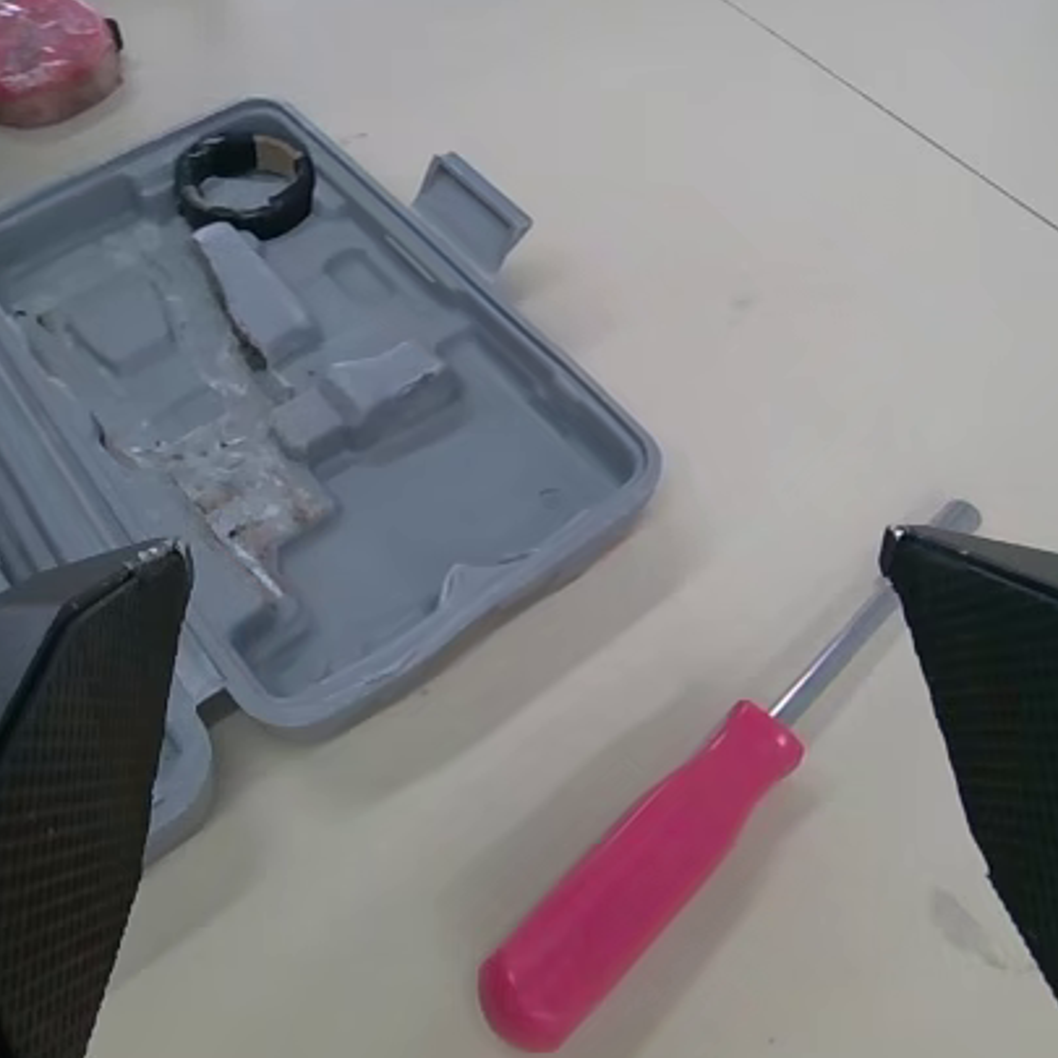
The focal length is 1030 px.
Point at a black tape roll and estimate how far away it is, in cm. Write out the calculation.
Location: (228, 155)
Opposite edges: (176, 186), (314, 186)
Size in the image = 314 - 176 = 138 px
Real size ≈ 4.3 cm
Depth = focal length · real size / size in the image = 1030 · 4.3 / 138 = 32.1 cm
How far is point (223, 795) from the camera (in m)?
0.227
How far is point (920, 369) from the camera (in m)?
0.296
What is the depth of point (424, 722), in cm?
23.6
